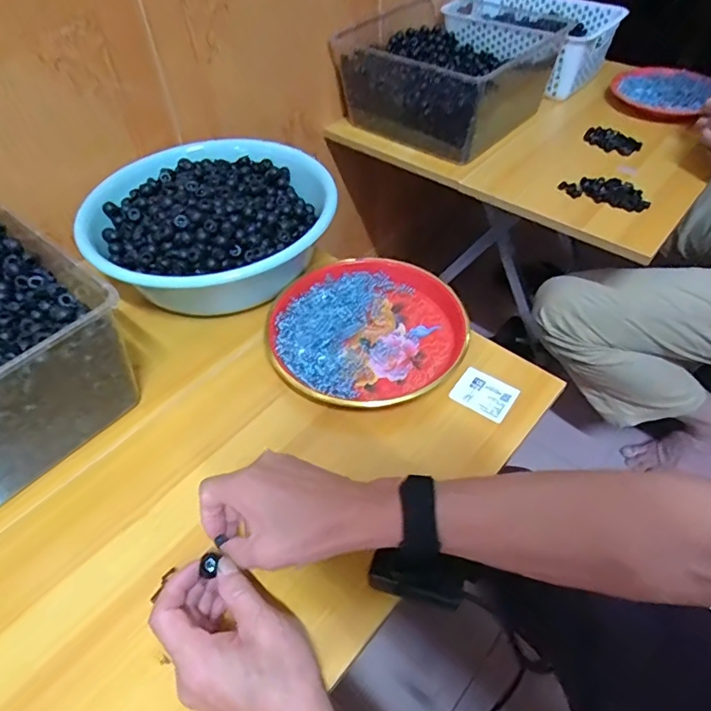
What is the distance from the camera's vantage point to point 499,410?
20.24 inches

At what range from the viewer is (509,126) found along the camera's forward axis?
1007 millimetres

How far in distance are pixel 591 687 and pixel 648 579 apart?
296 millimetres

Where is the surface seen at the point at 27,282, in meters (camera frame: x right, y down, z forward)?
(-0.330, -0.074, 0.516)

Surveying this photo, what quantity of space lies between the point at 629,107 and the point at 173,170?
0.741 metres

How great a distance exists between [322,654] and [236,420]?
25.2 centimetres

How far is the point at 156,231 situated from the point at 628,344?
66.5cm

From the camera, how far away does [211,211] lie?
1.868ft

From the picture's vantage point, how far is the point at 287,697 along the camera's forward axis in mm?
315

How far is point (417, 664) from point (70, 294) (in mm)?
716

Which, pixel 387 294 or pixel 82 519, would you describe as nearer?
pixel 82 519

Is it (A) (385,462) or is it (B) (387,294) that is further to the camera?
(B) (387,294)

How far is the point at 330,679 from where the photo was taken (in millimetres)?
370

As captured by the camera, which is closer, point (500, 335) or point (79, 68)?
point (79, 68)

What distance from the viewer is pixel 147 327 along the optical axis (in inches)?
23.70

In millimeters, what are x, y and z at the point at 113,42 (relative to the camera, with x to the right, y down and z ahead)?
(-278, -360, 591)

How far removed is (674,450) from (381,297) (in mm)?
695

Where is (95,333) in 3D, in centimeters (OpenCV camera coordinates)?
(-22.5, -1.9, 44.3)

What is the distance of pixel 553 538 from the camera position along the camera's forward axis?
0.331 metres

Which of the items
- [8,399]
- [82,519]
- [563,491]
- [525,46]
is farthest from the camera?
[525,46]

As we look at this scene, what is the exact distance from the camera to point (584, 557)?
1.089ft

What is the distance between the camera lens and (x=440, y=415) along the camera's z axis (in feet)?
1.720

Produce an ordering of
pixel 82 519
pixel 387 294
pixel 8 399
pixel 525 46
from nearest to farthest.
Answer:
pixel 8 399, pixel 82 519, pixel 387 294, pixel 525 46
